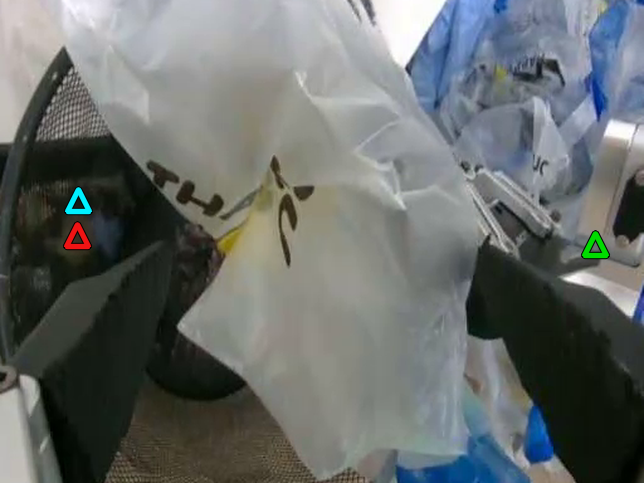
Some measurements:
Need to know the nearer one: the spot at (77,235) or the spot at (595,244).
the spot at (595,244)
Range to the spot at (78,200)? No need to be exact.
48 cm
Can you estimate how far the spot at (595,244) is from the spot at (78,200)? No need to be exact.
52 cm
